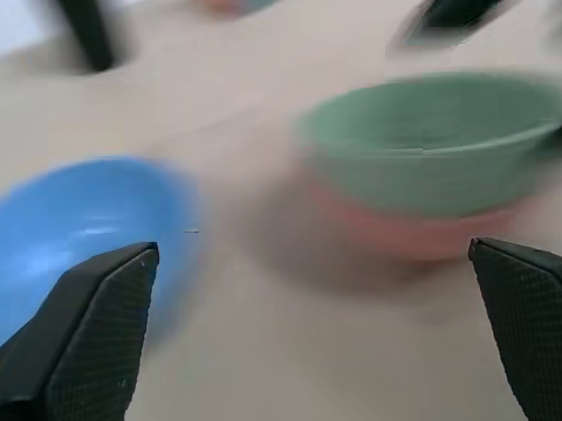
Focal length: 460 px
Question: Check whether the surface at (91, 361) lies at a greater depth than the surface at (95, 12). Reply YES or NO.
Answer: NO

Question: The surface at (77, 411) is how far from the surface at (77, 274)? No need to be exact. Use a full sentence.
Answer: Measured in 3D, the distance from the surface at (77, 274) to the surface at (77, 411) is 0.02 m.

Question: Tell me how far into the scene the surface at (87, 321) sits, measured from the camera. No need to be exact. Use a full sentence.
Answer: In this image, the depth of the surface at (87, 321) is roughly 0.06 m.

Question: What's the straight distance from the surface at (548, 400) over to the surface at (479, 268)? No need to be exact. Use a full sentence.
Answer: Going straight from the surface at (548, 400) to the surface at (479, 268) covers 0.03 m.

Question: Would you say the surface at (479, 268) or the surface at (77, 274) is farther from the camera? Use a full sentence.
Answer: Of the surface at (479, 268) and the surface at (77, 274), the more remote from the camera is the surface at (479, 268).

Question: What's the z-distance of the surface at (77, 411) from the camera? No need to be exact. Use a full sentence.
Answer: Looking through the camera, the surface at (77, 411) is about 0.06 m away.

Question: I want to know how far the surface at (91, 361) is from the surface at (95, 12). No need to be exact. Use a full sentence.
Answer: The real-world distance between the surface at (91, 361) and the surface at (95, 12) is approximately 0.56 m.

